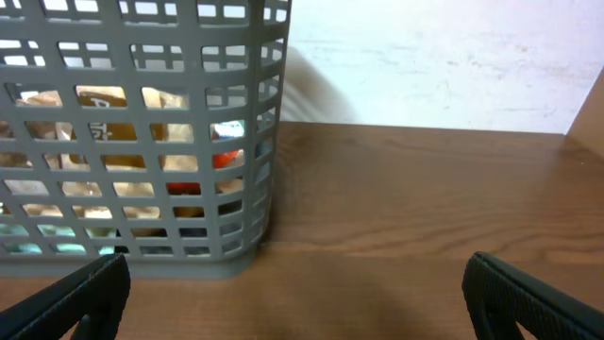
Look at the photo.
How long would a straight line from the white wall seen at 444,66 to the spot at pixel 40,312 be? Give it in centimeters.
They're about 63.4 centimeters apart.
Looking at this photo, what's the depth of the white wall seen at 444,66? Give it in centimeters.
56.3 centimeters from the camera.
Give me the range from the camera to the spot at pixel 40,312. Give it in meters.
Its depth is about 0.062 meters.
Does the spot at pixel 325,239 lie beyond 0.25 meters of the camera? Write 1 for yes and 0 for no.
1
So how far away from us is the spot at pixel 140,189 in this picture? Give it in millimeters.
Looks like 223 millimeters.
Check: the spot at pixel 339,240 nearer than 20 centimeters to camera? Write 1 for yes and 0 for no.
0
